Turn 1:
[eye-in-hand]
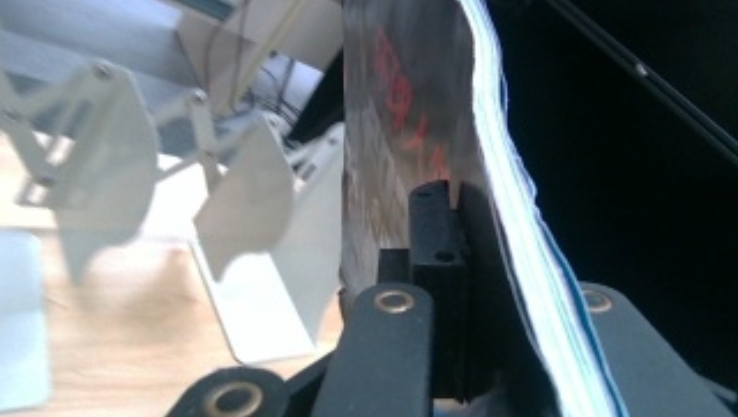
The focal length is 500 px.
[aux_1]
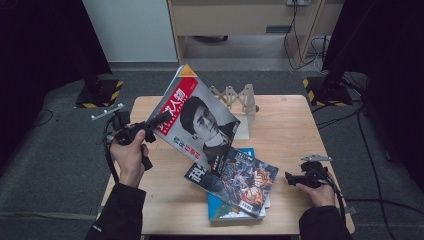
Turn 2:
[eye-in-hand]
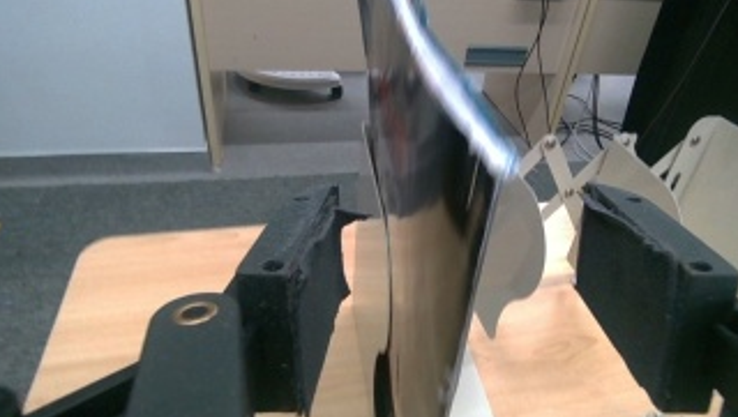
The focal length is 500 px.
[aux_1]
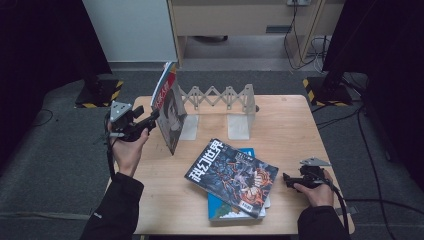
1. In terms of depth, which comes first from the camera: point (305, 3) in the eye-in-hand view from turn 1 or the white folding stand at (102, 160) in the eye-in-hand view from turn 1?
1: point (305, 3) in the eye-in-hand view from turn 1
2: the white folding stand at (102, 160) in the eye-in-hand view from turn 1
2
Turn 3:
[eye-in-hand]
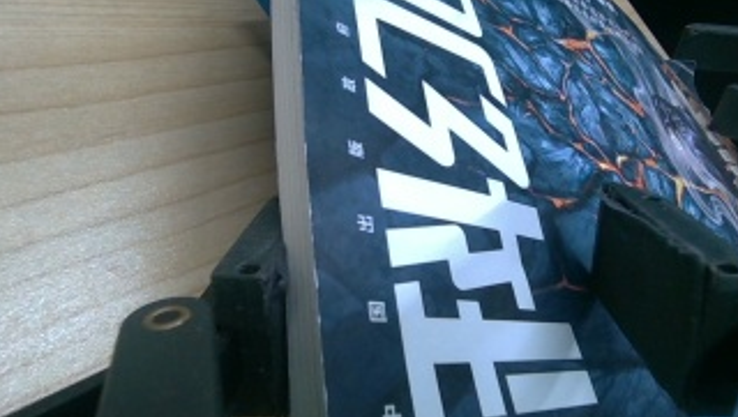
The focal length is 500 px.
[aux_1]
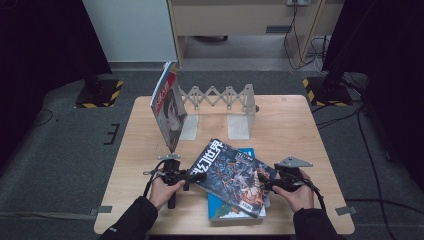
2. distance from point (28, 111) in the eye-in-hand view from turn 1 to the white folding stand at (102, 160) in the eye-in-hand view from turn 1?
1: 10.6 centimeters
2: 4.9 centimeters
2
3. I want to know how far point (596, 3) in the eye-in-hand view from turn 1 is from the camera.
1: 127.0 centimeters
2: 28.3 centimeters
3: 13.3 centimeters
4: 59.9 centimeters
1
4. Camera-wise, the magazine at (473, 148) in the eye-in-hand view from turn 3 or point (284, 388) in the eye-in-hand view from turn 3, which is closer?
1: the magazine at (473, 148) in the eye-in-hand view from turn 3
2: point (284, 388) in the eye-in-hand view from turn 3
2
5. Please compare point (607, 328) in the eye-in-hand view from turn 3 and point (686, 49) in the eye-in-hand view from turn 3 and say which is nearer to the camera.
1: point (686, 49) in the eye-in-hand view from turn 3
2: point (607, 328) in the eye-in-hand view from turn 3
2
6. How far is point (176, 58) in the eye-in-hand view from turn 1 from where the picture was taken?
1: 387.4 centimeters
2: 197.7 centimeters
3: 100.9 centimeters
2
